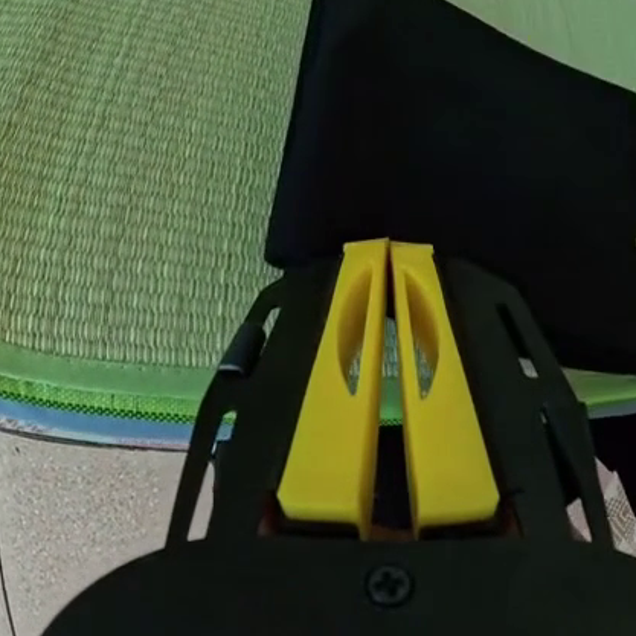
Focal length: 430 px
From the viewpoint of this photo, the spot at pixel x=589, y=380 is 10.3 inches away.
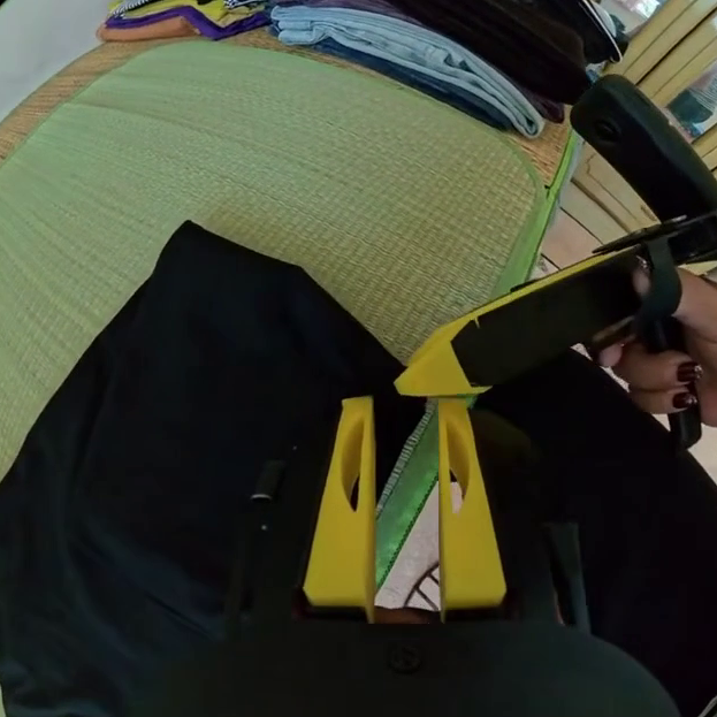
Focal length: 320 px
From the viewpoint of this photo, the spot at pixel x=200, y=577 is 5.1 inches away.
